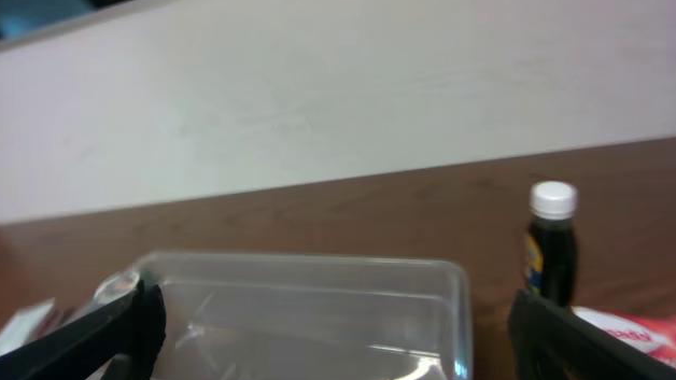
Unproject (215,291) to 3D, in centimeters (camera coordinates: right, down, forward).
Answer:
(-11.3, 9.4, 32.4)

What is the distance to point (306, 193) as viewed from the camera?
0.613m

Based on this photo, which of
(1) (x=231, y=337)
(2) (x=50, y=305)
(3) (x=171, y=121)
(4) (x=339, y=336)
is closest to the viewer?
(4) (x=339, y=336)

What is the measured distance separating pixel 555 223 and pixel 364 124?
0.354 metres

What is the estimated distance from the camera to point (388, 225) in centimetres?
47.9

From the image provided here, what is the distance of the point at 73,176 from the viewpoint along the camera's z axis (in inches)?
30.41

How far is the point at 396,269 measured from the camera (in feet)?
0.879

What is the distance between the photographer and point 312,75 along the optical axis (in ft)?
1.828

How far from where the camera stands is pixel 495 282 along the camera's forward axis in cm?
35.2

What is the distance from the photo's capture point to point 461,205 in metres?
0.486

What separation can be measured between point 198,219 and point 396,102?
0.391m

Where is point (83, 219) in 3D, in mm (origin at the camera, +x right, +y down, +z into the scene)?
(-526, 60, 713)

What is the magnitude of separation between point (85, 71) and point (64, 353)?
0.754 metres

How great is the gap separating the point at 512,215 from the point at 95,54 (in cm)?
73.3

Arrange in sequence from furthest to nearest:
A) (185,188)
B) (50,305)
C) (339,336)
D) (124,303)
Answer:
(185,188) → (50,305) → (339,336) → (124,303)

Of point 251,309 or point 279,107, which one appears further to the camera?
point 279,107

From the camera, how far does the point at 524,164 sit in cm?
55.1

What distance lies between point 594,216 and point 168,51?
0.669m

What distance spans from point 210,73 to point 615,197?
0.619m

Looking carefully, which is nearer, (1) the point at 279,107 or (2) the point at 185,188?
(1) the point at 279,107

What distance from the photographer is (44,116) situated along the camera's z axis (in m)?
0.708

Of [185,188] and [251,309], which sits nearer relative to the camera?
[251,309]

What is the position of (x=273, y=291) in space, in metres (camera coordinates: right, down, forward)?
(-0.057, 0.090, 0.310)
